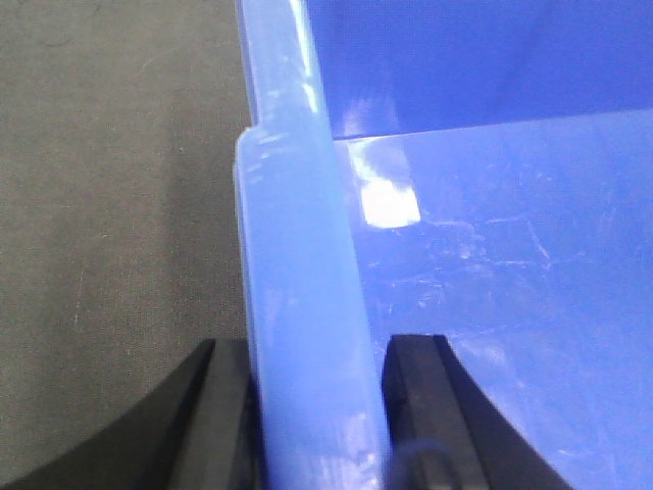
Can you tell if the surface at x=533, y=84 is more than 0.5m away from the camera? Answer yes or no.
No
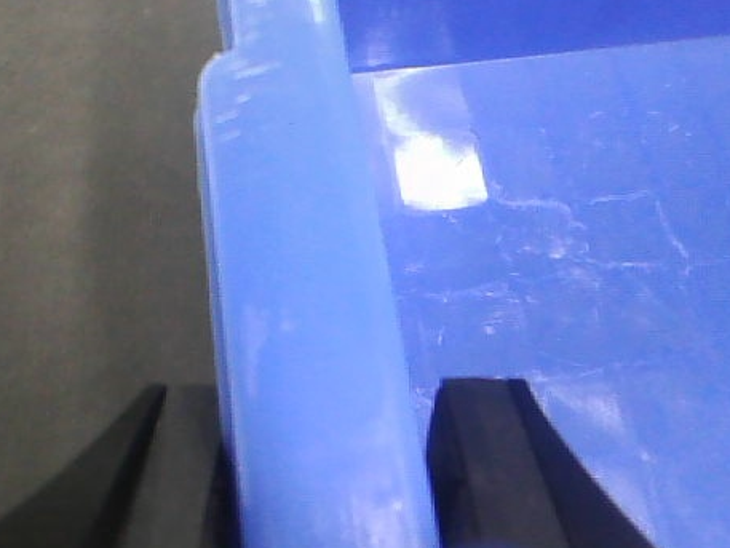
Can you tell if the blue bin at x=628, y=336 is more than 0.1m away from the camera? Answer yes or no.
Yes
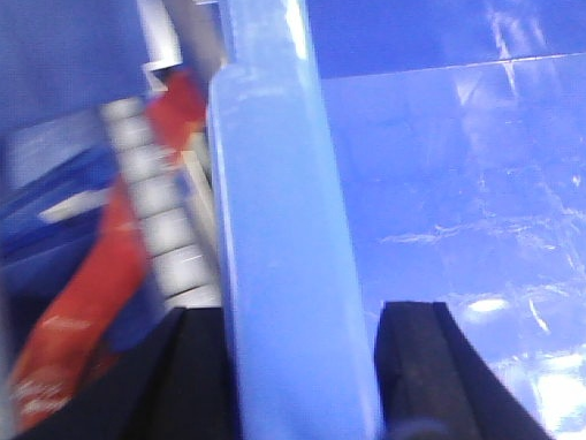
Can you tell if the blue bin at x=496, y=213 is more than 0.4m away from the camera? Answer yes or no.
No
